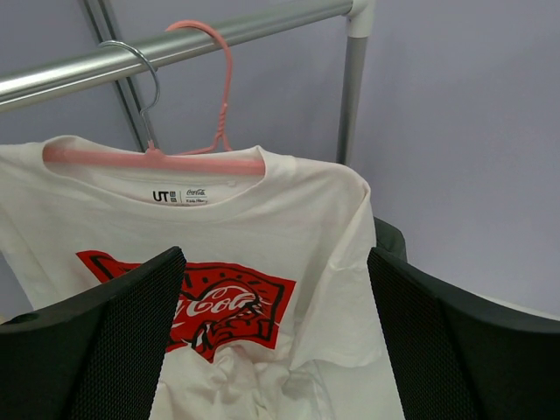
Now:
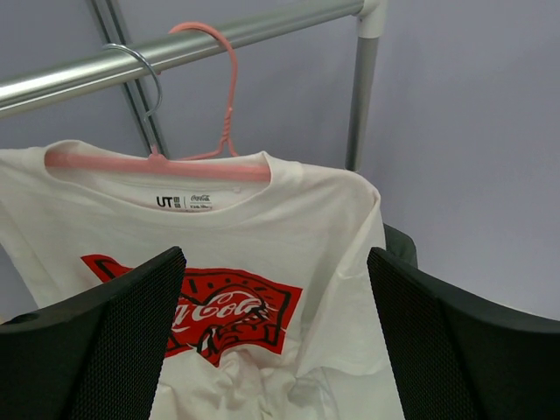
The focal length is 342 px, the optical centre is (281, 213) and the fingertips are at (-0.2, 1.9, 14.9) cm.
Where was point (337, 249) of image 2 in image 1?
[329, 242]
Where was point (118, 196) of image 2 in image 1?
[115, 191]
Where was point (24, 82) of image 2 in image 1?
[22, 78]
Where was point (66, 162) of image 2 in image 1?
[63, 157]
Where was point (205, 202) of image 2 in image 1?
[200, 196]
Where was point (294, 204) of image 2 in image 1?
[287, 197]
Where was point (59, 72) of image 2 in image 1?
[57, 68]
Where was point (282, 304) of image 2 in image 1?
[275, 297]
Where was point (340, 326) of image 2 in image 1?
[333, 318]
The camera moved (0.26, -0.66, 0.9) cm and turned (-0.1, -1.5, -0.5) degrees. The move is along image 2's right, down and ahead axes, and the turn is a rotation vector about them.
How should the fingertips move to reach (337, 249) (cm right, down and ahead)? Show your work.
Match in image 1: (329, 242)
Lens distortion: small
With the camera's turn undone = (329, 242) rotated by (0.1, 1.5, 0.5) degrees = (338, 242)
Parallax in y = 242 - 249 = -7 px, too small to triangulate
Estimated depth ≈ 31.8 cm
Right of the camera = (x - centre x) · depth / focal length = (337 - 281) · 31.8 / 342 = 5.2 cm
Down from the camera = (y - centre y) · depth / focal length = (249 - 213) · 31.8 / 342 = 3.3 cm
From the fingertips = (right, down, depth) - fingertips = (5.2, 3.3, 31.8) - (-0.2, 1.9, 14.9) = (5.4, 1.4, 16.9) cm
Between the fingers? no
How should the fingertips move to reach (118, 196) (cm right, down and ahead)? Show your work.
Match in image 1: (115, 191)
Lens distortion: small
With the camera's turn undone = (115, 191) rotated by (0.1, 1.5, 0.5) degrees = (126, 189)
Parallax in x = 126 - 118 = 8 px, too small to triangulate
Estimated depth ≈ 29.3 cm
Right of the camera = (x - centre x) · depth / focal length = (118 - 281) · 29.3 / 342 = -14.0 cm
Down from the camera = (y - centre y) · depth / focal length = (196 - 213) · 29.3 / 342 = -1.5 cm
From the fingertips = (right, down, depth) - fingertips = (-14.0, -1.5, 29.3) - (-0.2, 1.9, 14.9) = (-13.8, -3.4, 14.4) cm
Between the fingers? no
